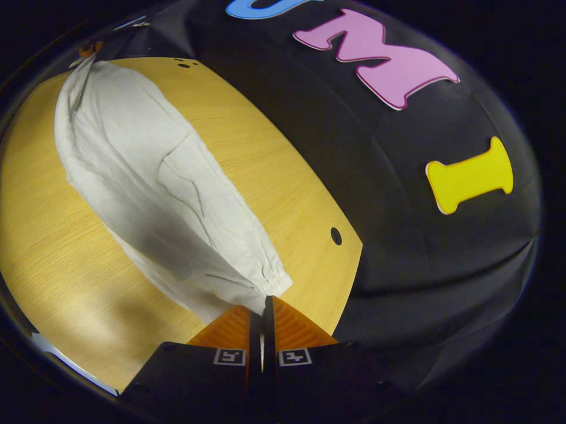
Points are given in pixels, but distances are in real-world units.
Euclidean the spot at (x=356, y=258)–the spot at (x=277, y=143): 16.9 inches.
measured depth of the spot at (x=335, y=138): 17.2 inches.
the spot at (x=328, y=286) depth: 13.8 inches.
camera depth of the spot at (x=392, y=313): 17.8 inches.
closest to lens, the spot at (x=277, y=143) or the spot at (x=302, y=95): The spot at (x=302, y=95).
farther from camera (the spot at (x=356, y=258) vs the spot at (x=311, y=280)): The spot at (x=356, y=258).
3D dist the spot at (x=302, y=95) to the spot at (x=335, y=138): 6.0 inches.
